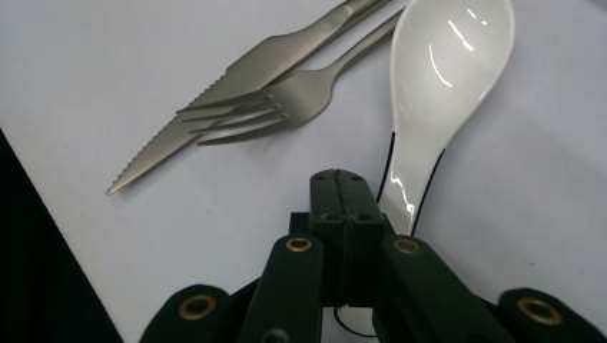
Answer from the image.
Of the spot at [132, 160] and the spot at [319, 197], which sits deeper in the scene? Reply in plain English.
I'd go with the spot at [132, 160].

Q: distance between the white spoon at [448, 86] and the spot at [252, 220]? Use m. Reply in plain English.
Straight line: 0.091 meters.

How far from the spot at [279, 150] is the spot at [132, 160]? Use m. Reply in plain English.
Around 0.064 meters.

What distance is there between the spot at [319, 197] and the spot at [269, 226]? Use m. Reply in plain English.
They're about 0.040 meters apart.

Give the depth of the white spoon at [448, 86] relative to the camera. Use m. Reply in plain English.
Roughly 0.118 meters.

